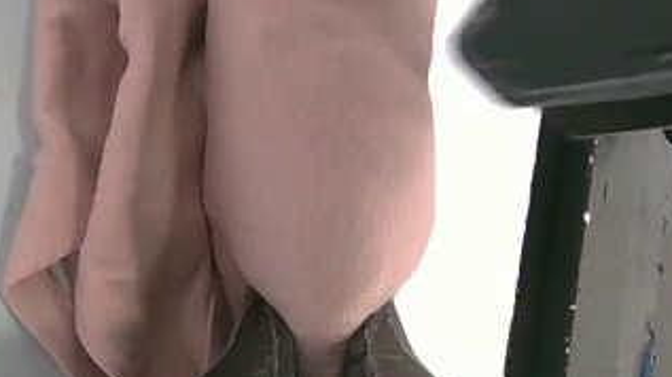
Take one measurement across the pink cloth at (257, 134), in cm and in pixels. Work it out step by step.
Real span ≈ 6.1 cm
Edges: (35, 111), (432, 153)
Apparent span = √((432 − 35)² + (153 − 111)²) = 399 px
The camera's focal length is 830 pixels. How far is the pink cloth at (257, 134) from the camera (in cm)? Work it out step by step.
Depth = focal length × real span / apparent span = 830 × 6.1 / 399 = 12.7 cm
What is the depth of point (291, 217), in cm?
11.6
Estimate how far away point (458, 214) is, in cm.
21.8
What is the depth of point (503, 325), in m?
0.23
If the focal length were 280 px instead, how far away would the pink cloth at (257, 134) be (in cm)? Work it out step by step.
Depth = focal length × real span / apparent span = 280 × 6.1 / 399 = 4.3 cm
